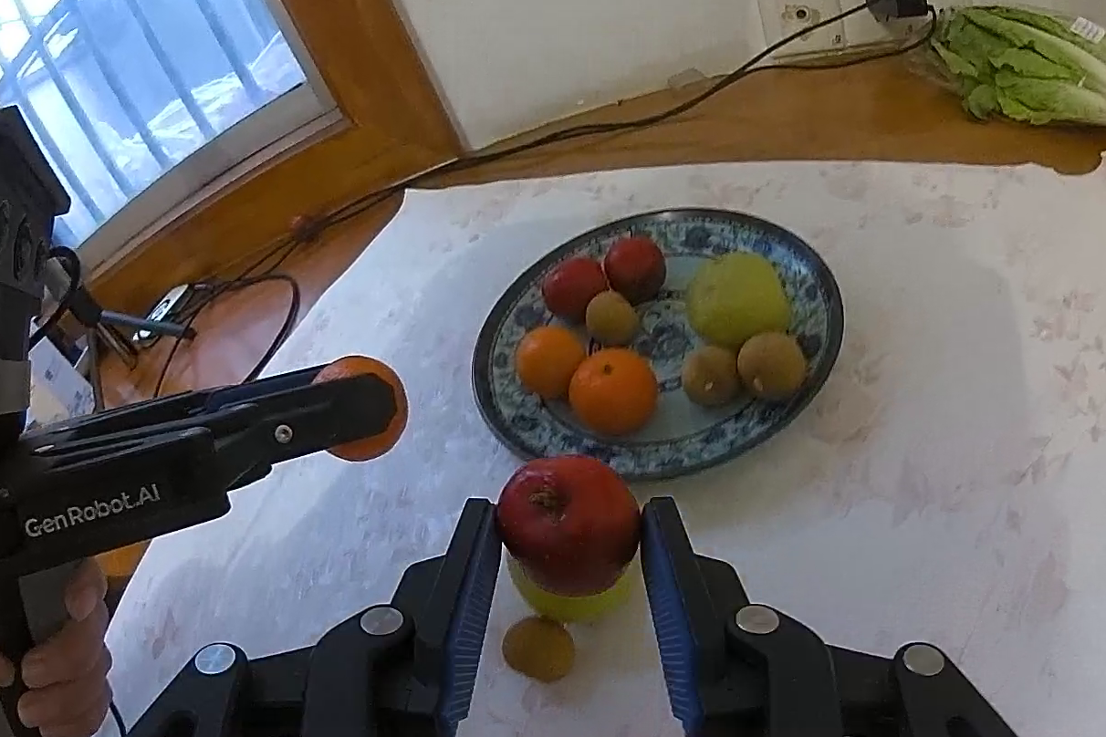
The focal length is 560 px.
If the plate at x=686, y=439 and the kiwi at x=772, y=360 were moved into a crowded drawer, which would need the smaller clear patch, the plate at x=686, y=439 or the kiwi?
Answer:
the kiwi
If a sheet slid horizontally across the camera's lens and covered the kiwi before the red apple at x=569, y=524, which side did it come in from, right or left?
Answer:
right
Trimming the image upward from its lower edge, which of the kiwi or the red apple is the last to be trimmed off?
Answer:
the kiwi
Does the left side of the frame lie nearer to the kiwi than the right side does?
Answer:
no
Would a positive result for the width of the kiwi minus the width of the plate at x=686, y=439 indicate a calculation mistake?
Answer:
yes
